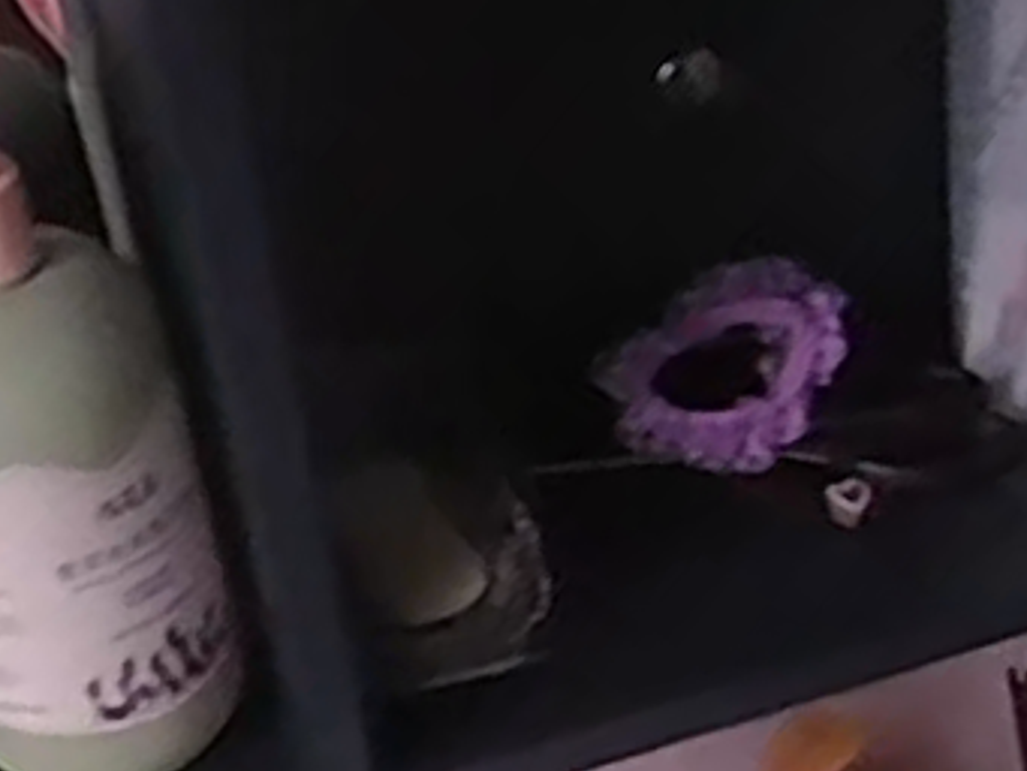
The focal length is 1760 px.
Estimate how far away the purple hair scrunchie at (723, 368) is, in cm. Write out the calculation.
Edges: (598, 366), (843, 366)
Real size: about 7.2 cm
Size in pixels = 843 - 598 = 245 px
Distance = focal length * real size / size in pixels = 1760 * 7.2 / 245 = 51.7 cm
